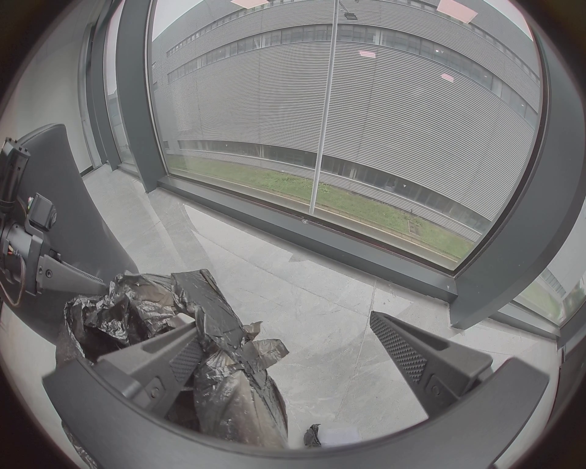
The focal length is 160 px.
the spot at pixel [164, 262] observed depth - 39.7 cm
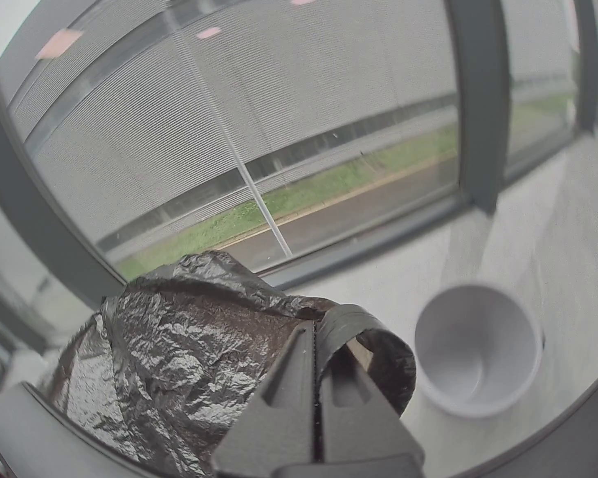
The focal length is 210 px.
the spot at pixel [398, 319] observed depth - 54.6 cm
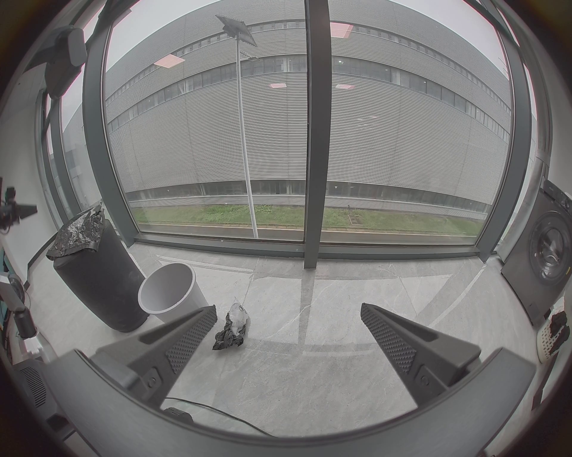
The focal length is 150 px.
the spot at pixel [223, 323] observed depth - 55.9 cm
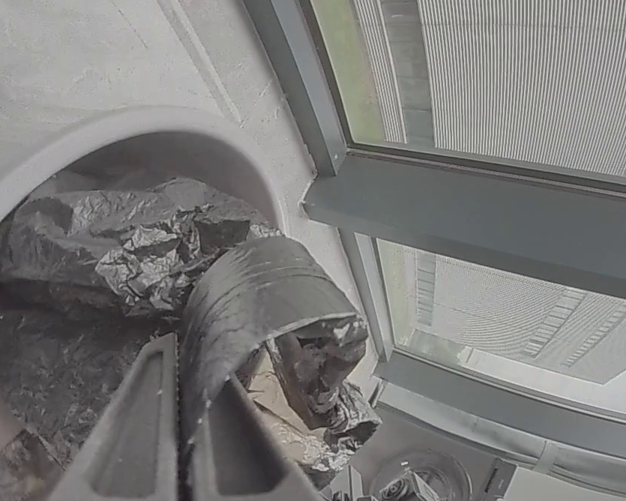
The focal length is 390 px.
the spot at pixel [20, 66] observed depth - 24.6 cm
